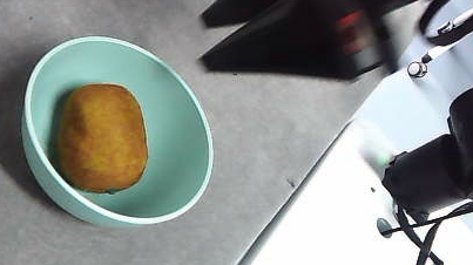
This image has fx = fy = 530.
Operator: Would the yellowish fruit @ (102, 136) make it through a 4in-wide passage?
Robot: Yes
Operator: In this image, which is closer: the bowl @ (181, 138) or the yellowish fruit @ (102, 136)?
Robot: The yellowish fruit
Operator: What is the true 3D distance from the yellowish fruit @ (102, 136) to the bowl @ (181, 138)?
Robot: About 0.07m
